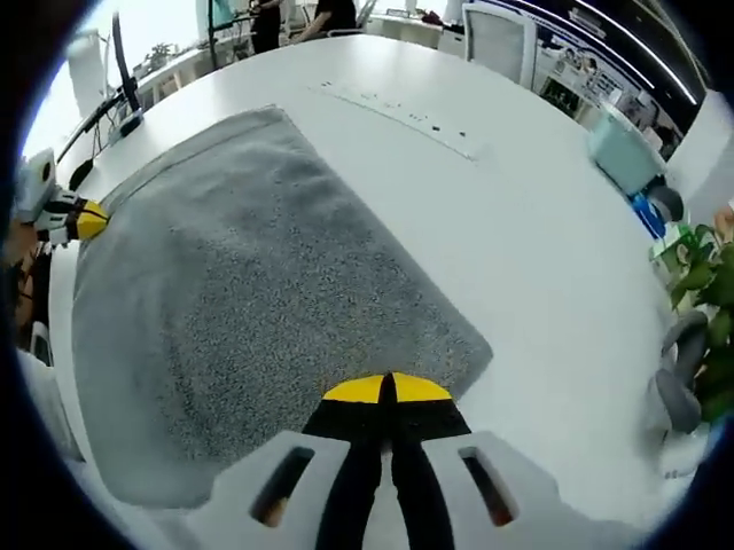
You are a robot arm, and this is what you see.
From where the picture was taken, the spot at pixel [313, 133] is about 218 mm away.
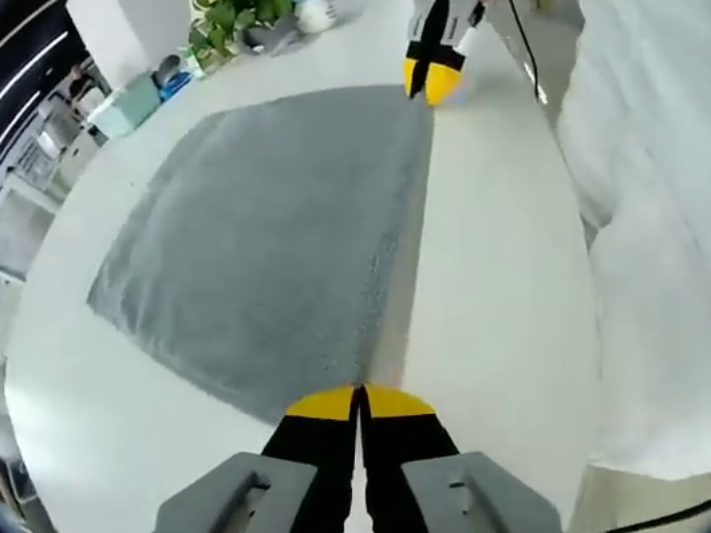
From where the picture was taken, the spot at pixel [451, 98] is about 261 mm away.
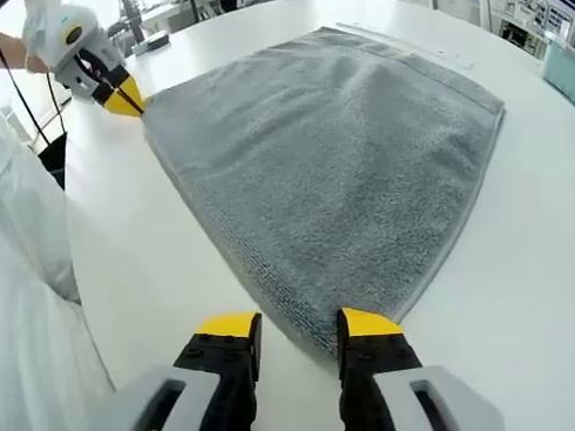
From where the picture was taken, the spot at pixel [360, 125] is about 198 mm away.
